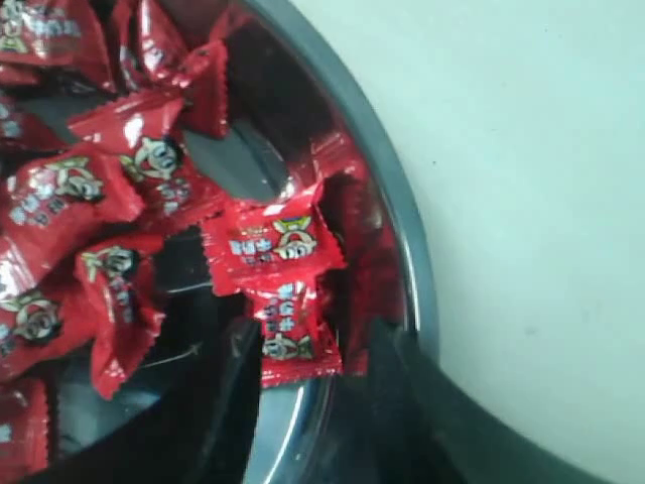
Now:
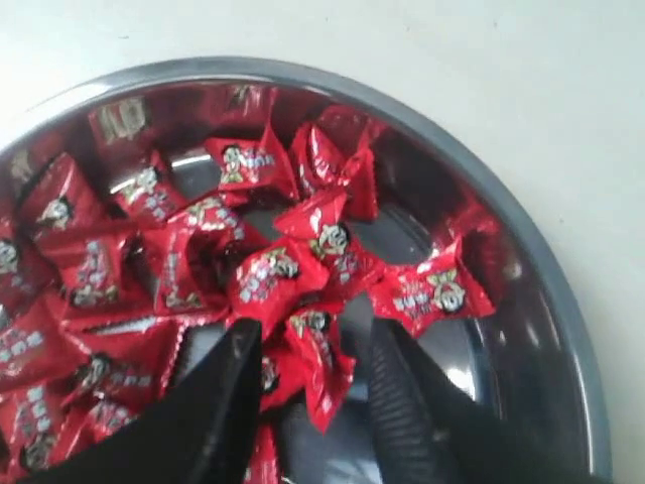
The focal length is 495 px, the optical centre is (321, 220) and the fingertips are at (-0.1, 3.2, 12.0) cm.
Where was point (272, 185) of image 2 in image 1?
[75, 66]
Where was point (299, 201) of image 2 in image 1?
[113, 97]
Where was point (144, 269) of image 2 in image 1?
out of view
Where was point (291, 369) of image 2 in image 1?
[82, 313]
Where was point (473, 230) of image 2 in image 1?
[339, 171]
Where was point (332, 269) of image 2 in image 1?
[151, 196]
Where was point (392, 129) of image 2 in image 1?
[256, 22]
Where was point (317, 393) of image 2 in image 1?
[106, 353]
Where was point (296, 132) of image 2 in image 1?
out of view
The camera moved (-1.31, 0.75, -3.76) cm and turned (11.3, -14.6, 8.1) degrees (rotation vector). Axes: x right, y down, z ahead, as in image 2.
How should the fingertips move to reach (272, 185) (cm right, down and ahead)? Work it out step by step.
Match in image 1: (75, 66)
Lens distortion: small
Corrected for the turn = (75, 66) rotated by (-11.3, 14.6, -8.1) degrees = (212, 200)
Parallax in x = 212 − 272 = -60 px
Pixels from centre = 212 − 321 = -109 px
Depth = (focal length × move right − pixels from centre × move ahead) ÷ parallax = (495 × (-1.31) − (-109) × (-3.76)) ÷ (-60) = (-648.45 − 409.84) ÷ (-60) = -1058.29 ÷ (-60) = 17.6 cm
Right of the camera = (x − centre x) × depth ÷ focal length = (272 − 321) × 17.6 ÷ 495 = -1.7 cm
Down from the camera = (y − centre y) × depth ÷ focal length = (185 − 220) × 17.6 ÷ 495 = -1.2 cm
From the fingertips = (right, down, depth) − fingertips = (-1.7, -1.2, 17.6) − (-0.1, 3.2, 12.0) = (-1.6, -4.4, 5.6) cm
Between the fingers? no
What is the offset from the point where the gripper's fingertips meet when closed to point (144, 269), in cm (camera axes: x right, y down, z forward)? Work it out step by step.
Match in image 1: out of view, so can't triangulate
Estimated depth ≈ 18.7 cm
Right of the camera = (x − centre x) × depth ÷ focal length = (144 − 321) × 18.7 ÷ 495 = -6.7 cm
Down from the camera = (y − centre y) × depth ÷ focal length = (269 − 220) × 18.7 ÷ 495 = 1.9 cm
From the fingertips = (right, down, depth) − fingertips = (-6.7, 1.9, 18.7) − (-0.1, 3.2, 12.0) = (-6.6, -1.3, 6.7) cm
Between the fingers? no
